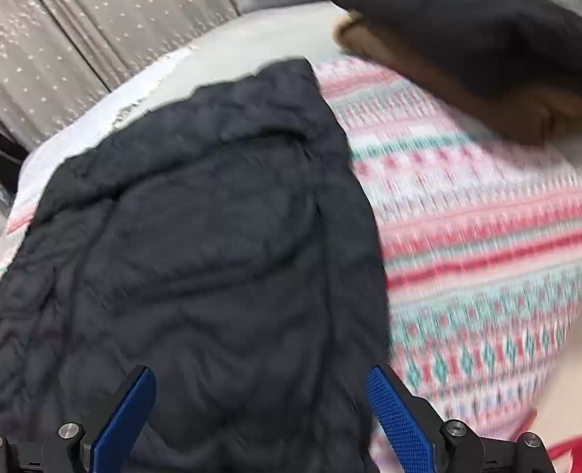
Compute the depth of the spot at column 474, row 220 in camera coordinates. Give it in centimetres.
Roughly 21.0 centimetres.
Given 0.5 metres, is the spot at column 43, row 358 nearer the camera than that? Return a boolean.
True
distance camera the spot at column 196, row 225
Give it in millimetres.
Somewhere near 224 millimetres.
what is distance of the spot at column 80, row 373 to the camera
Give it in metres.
It's 0.180 metres away.
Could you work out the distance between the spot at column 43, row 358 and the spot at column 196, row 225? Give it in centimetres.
20.9 centimetres
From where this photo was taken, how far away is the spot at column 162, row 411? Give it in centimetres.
I'd estimate 14.4 centimetres.
